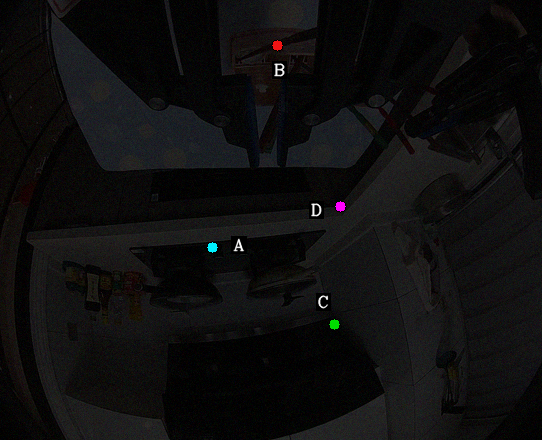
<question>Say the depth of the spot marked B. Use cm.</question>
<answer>15.2 cm.</answer>
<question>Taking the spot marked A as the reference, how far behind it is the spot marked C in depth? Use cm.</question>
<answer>26.7 cm.</answer>
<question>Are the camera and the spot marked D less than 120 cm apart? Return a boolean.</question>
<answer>True</answer>
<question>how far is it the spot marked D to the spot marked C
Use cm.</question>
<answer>69.4 cm.</answer>
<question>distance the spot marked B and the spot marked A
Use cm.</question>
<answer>67.4 cm.</answer>
